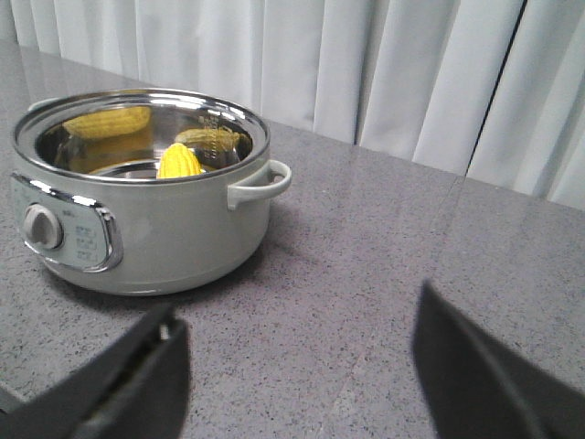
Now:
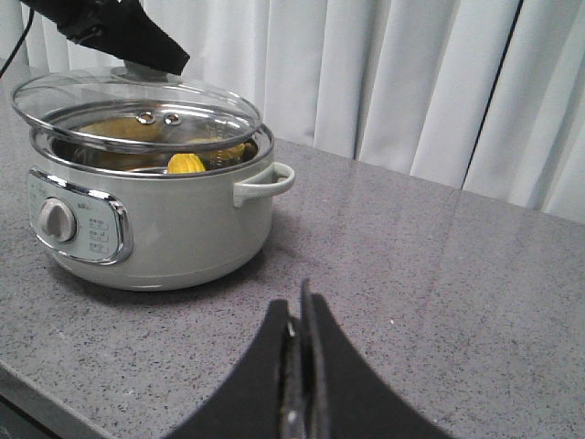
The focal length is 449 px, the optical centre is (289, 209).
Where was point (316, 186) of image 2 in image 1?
[316, 175]
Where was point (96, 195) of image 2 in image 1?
[82, 202]
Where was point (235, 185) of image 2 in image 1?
[229, 187]
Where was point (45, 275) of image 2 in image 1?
[35, 279]
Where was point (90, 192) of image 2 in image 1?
[76, 199]
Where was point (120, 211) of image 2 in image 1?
[107, 218]
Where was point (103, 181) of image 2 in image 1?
[89, 188]
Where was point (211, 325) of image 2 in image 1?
[206, 331]
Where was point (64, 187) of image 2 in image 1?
[48, 193]
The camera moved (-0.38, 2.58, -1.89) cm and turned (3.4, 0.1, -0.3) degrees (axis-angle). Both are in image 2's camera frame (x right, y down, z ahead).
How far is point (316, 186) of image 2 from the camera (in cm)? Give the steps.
In image 1: (316, 175)
Lens distortion: small
Corrected for the turn = (316, 175) rotated by (-3.4, -0.1, 0.3) degrees = (315, 202)
Parallax in y = 202 - 186 = 16 px
Pixels from centre = 202 - 209 = -7 px
Depth = (focal length × move down - pixels from centre × move ahead) / parallax = (449 × 2.58 - (-7) × (-1.89)) / 16 = (1158.42 - 13.23) / 16 = 1145.19 / 16 = 71.6 cm
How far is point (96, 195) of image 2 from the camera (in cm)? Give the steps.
In image 1: (82, 202)
Lens distortion: small
Corrected for the turn = (82, 202) rotated by (-3.4, -0.1, 0.3) degrees = (81, 228)
Parallax in y = 228 - 195 = 33 px
Pixels from centre = 228 - 209 = 19 px
Depth = (focal length × move down - pixels from centre × move ahead) / parallax = (449 × 2.58 - 19 × (-1.89)) / 33 = (1158.42 - (-35.91)) / 33 = 1194.33 / 33 = 36.2 cm
